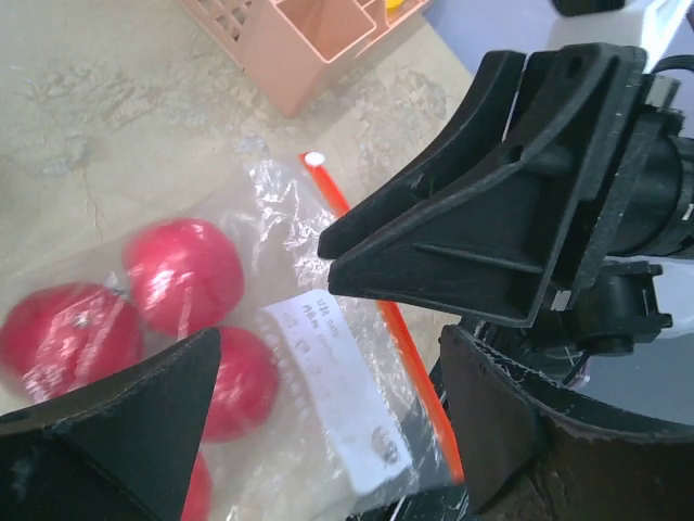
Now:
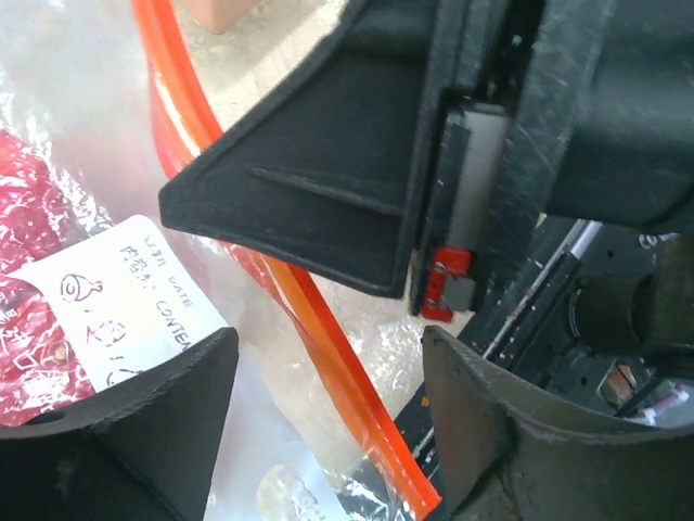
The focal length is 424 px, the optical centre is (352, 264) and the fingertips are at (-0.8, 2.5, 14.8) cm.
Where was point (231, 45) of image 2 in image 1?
[298, 126]
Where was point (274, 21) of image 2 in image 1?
[325, 113]
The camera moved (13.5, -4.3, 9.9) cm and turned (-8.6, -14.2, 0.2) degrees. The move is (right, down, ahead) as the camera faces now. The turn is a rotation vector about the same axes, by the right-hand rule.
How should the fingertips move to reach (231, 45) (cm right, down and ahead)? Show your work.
In image 1: (298, 126)
Lens distortion: small
Without the rotation = (298, 126) rotated by (8.6, 14.2, -0.2) degrees = (403, 51)
Disparity in x = 403 - 231 = 172 px
Pixels from centre = 403 - 352 = 51 px
Depth = (focal length * move right - pixels from centre * move ahead) / disparity = (424 * 13.5 - 51 * 9.9) / 172 = (5724 - 504.9) / 172 = 5219.1 / 172 = 30.3 cm
Right of the camera ~ -8.8 cm
Down from the camera ~ -15.9 cm
From the fingertips = (right, down, depth) - fingertips = (-8.8, -15.9, 30.3) - (-0.8, 2.5, 14.8) = (-8.0, -18.4, 15.5) cm
Is that point where the fingertips would close? no
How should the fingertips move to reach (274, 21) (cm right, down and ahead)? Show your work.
In image 1: (325, 113)
Lens distortion: small
Without the rotation = (325, 113) rotated by (8.6, 14.2, -0.2) degrees = (432, 33)
Disparity in x = 432 - 274 = 158 px
Pixels from centre = 432 - 352 = 80 px
Depth = (focal length * move right - pixels from centre * move ahead) / disparity = (424 * 13.5 - 80 * 9.9) / 158 = (5724 - 792) / 158 = 4932 / 158 = 31.2 cm
Right of the camera ~ -5.8 cm
Down from the camera ~ -18.1 cm
From the fingertips = (right, down, depth) - fingertips = (-5.8, -18.1, 31.2) - (-0.8, 2.5, 14.8) = (-5.0, -20.6, 16.4) cm
Is that point where the fingertips would close? no
